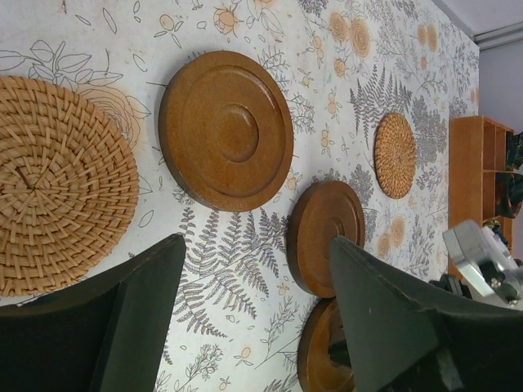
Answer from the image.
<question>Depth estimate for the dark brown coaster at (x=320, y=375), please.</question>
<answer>~294 millimeters.</answer>
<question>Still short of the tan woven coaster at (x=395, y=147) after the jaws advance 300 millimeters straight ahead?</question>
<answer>No.</answer>
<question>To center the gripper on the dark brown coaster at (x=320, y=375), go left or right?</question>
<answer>Right.</answer>
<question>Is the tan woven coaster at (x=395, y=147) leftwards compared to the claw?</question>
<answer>No.</answer>
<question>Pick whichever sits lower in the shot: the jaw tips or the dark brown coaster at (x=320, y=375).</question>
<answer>The dark brown coaster at (x=320, y=375).</answer>
